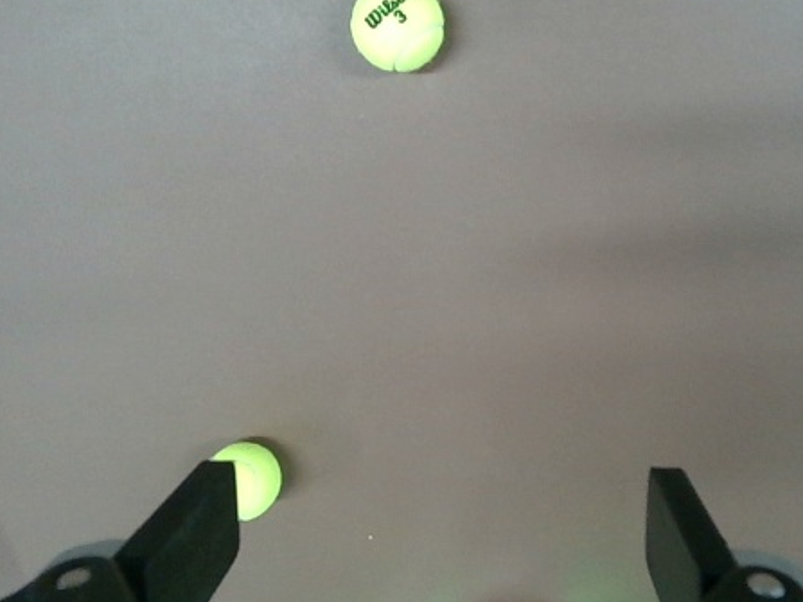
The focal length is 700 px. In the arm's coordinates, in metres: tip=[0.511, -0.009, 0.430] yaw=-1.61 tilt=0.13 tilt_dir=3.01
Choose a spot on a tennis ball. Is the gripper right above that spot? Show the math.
Tennis ball: pixel (396, 20)
Where the gripper would land: (480, 203)
Error right in the picture ~ -0.056 m
Error up in the picture ~ 0.144 m
Picture right, in the arm's axes = (cos(yaw), sin(yaw)) = (cos(-1.61), sin(-1.61)) = (-0.039, -0.999)
Picture up, in the arm's axes = (-sin(yaw), cos(yaw)) = (0.999, -0.039)
Move = error right * picture right + error up * picture up = -0.056 * (-0.039, -0.999) + 0.144 * (0.999, -0.039) = (0.146, 0.050) m
New position = tip + move = (0.511, -0.009) + (0.146, 0.050) = (0.657, 0.041) m
Distance to move = sqrt(0.146**2 + 0.050**2) = 0.154 m
Lined up (within 0.02 m)? 0.154 >= 0.02, so no
